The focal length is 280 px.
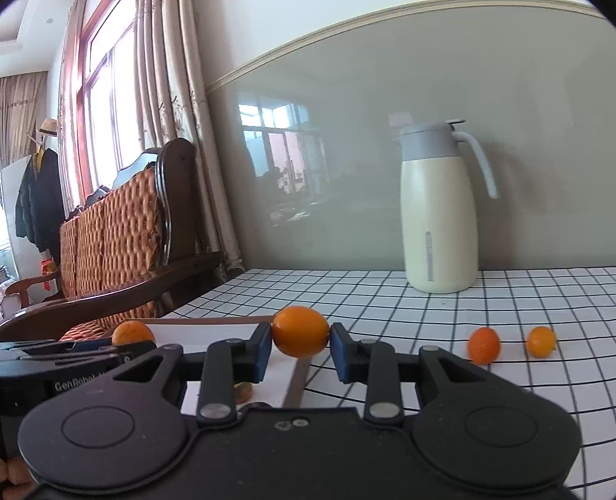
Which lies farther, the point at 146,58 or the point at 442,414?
the point at 146,58

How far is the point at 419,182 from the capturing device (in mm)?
407

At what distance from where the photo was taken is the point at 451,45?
0.391 meters

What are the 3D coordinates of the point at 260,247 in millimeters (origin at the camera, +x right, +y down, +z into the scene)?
(-115, -37, 792)

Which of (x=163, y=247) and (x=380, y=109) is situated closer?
(x=380, y=109)

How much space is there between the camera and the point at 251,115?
68.5 cm

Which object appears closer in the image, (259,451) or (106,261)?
(259,451)

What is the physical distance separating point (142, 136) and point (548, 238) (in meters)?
1.178

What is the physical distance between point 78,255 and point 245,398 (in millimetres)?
1464

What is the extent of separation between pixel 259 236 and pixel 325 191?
24.0cm

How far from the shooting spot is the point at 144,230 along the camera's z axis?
71.7cm

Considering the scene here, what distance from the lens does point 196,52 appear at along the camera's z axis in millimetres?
658

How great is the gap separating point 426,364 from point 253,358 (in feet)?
0.192

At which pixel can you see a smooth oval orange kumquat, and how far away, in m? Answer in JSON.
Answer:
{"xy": [301, 335], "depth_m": 0.135}

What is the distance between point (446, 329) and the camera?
0.336m

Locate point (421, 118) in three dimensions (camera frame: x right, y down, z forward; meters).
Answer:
(0.236, -0.281, 0.483)

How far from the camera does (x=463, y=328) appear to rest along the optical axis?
324mm

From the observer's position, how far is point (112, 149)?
1.318m
